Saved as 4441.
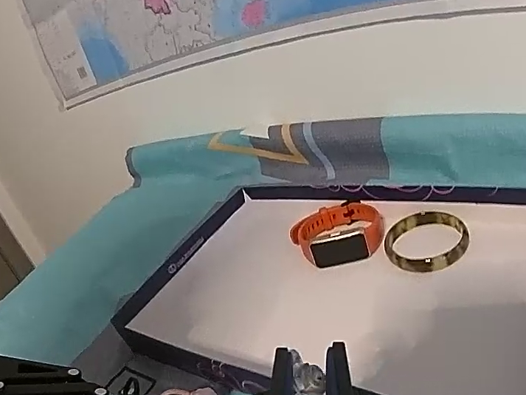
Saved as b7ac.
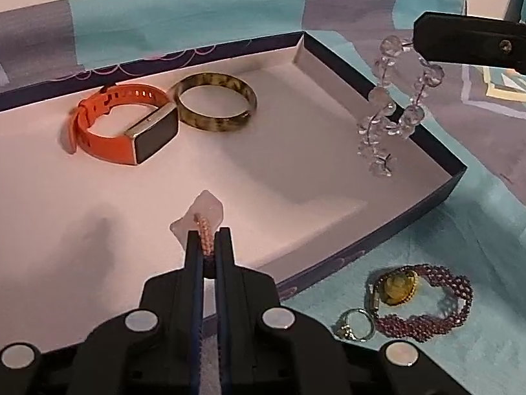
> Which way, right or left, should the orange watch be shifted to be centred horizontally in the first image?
Left
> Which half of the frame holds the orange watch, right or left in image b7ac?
Left
